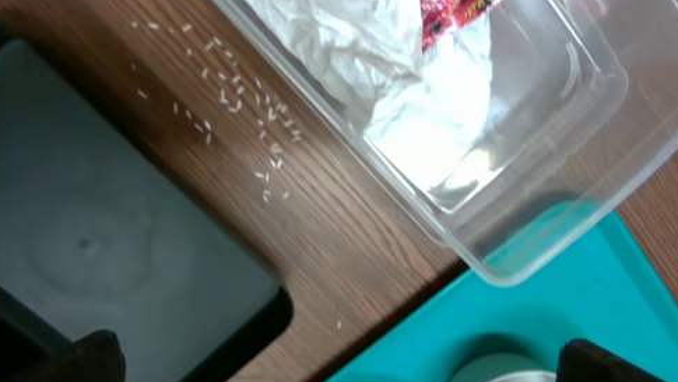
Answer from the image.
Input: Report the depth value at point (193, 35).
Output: It's about 30.8 cm away.
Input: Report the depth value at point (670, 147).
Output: It's about 24.7 cm away.
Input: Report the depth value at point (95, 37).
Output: It's about 30.2 cm away.
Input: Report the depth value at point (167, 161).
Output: It's about 32.4 cm away.
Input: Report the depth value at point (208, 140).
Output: It's about 32.4 cm away.
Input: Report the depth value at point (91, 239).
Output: It's about 33.0 cm away.
